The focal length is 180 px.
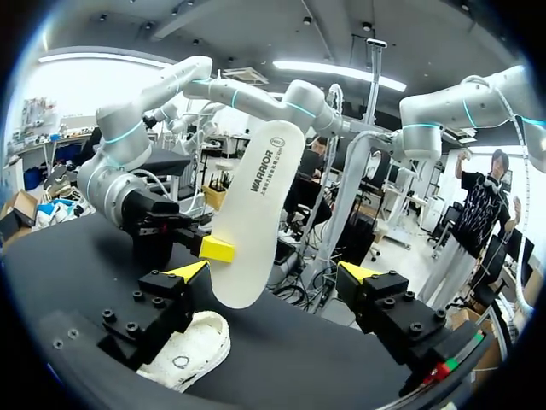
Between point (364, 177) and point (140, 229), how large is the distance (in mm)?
1012

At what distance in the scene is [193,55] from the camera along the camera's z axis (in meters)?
3.263

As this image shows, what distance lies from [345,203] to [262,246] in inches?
32.67

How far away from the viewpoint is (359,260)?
128.6cm

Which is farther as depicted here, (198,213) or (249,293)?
(198,213)

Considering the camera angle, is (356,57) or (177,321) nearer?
(177,321)

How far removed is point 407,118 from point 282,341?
23.71 inches

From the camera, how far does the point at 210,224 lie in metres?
1.932

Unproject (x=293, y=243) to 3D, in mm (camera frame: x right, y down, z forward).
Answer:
(135, 319, 1304)

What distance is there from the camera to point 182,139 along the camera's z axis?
1.749 metres

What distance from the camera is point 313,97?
1.584ft

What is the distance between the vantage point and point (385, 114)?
4340 mm

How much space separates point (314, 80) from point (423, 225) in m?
4.717

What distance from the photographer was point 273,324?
26.7cm

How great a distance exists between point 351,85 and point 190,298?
5107 mm

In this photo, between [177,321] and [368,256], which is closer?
[177,321]

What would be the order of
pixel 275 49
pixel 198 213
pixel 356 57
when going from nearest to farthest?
pixel 198 213, pixel 356 57, pixel 275 49

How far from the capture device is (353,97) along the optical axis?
4226 millimetres

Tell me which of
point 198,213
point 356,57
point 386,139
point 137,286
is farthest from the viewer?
point 356,57

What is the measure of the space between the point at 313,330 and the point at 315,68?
11.944 ft

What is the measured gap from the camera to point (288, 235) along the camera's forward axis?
1.376 metres

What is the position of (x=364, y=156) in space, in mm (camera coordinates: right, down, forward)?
(469, -229, 841)

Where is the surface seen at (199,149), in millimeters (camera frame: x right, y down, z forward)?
(-810, -543, 1763)
